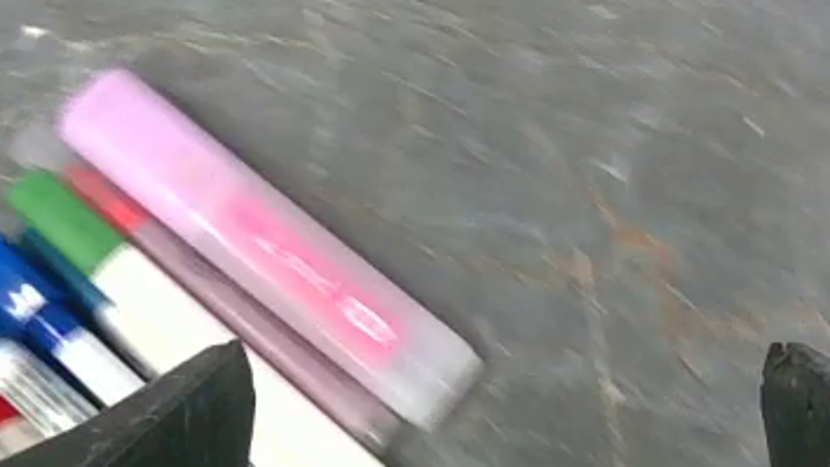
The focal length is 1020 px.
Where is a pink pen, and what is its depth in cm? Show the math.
Pixel: (209, 198)
Edges: (78, 93), (456, 397)
Apparent size = √((456 - 78)² + (397 - 93)²) = 485 px
Actual size ≈ 11.8 cm
Depth = focal length × actual size / apparent size = 1020 × 11.8 / 485 = 24.8 cm
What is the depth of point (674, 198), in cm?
26.3
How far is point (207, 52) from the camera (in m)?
0.267
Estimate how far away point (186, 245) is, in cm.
24.9
